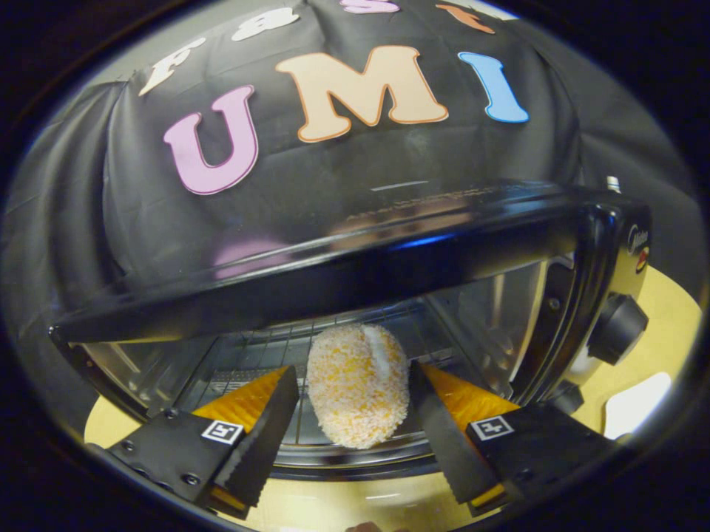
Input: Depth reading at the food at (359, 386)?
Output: 100 millimetres
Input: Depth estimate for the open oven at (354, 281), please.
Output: 48 millimetres
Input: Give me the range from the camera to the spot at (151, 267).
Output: 559 millimetres
